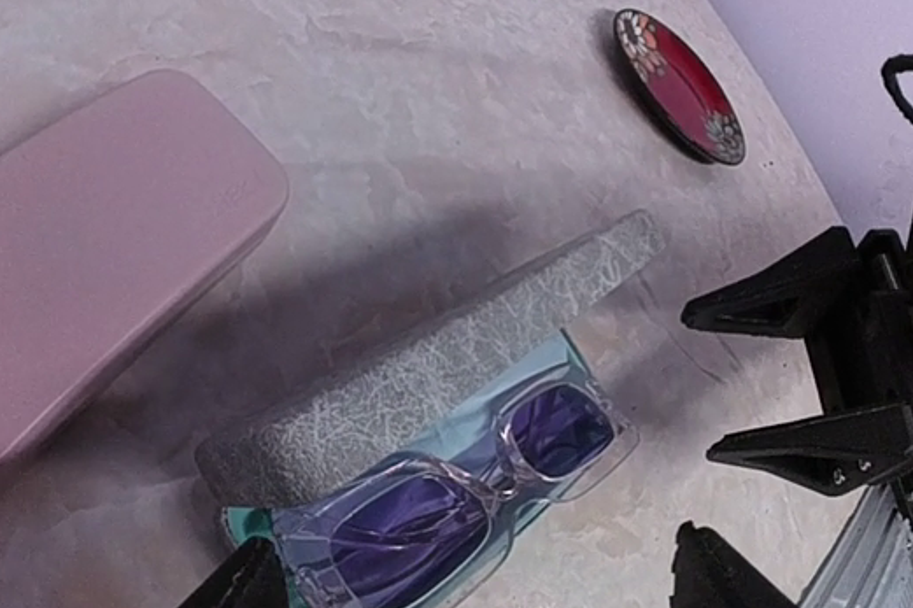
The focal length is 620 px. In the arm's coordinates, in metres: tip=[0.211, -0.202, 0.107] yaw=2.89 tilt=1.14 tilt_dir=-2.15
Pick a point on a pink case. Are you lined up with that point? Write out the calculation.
Pink case: pixel (60, 258)
Spot straight below the gripper: (312, 583)
Error right in the picture ≈ -0.085 m
Error up in the picture ≈ 0.068 m
Picture right, in the arm's axes = (cos(yaw), sin(yaw)) = (cos(2.89), sin(2.89)) = (-0.969, 0.249)
Picture up, in the arm's axes = (-sin(yaw), cos(yaw)) = (-0.249, -0.969)
Move = error right × picture right + error up × picture up = -0.085 × (-0.969, 0.249) + 0.068 × (-0.249, -0.969) = (0.065, -0.087) m
Target = tip + move = (0.211, -0.202) + (0.065, -0.087) = (0.276, -0.289) m
Length of the move = √(0.065² + (-0.087)²) = 0.109 m
Lined up (within 0.02 m)? 0.109 ≥ 0.02, so no
